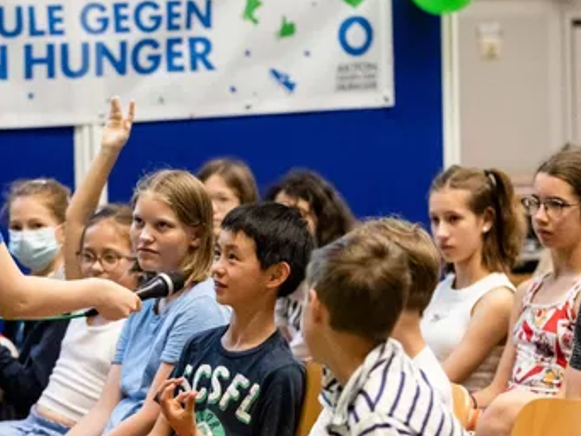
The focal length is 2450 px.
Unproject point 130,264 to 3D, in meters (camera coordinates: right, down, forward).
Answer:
(-0.44, 0.13, 6.67)

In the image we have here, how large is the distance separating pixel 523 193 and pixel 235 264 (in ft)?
21.6

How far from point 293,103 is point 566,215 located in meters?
4.02

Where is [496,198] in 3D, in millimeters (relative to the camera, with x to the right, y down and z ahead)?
(560, -53, 6680)

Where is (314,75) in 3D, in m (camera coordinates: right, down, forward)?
(0.10, -0.58, 10.03)

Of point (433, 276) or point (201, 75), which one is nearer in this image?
point (433, 276)

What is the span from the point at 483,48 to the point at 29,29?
387 cm

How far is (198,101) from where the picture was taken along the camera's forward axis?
32.5 feet

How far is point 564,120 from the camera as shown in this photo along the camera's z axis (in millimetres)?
13314

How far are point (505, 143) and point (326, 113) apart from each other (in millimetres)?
3241

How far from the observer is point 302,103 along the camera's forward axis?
32.9ft

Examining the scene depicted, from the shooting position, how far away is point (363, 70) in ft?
33.1

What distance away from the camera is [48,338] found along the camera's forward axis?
7.21 meters

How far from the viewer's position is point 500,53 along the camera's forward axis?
42.9 ft

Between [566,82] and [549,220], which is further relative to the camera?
[566,82]

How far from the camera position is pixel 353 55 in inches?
396

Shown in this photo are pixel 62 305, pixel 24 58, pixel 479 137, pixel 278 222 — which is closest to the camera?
pixel 62 305

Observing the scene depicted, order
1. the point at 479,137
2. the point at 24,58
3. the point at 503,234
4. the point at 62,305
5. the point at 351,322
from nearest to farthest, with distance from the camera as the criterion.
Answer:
the point at 351,322
the point at 62,305
the point at 503,234
the point at 24,58
the point at 479,137

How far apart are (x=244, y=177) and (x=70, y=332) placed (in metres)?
0.92

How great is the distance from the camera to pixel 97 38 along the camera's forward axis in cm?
976

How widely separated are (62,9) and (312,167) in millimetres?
1237

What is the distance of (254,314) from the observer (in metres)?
5.47

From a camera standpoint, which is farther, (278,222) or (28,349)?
(28,349)
